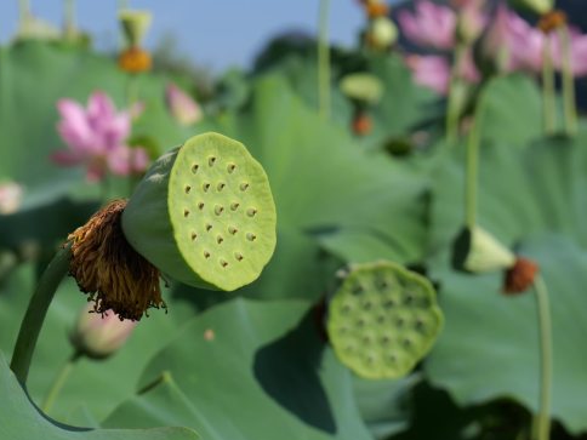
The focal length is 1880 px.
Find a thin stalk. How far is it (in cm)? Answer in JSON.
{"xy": [38, 314], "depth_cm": 112.3}
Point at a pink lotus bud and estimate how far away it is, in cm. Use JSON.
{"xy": [100, 333], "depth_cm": 163.3}
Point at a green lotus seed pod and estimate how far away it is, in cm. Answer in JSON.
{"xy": [204, 215], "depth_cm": 106.4}
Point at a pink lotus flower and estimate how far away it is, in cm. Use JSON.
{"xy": [97, 138], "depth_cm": 259.7}
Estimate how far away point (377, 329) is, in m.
1.50
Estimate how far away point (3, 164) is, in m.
3.11
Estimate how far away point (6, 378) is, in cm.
113.2
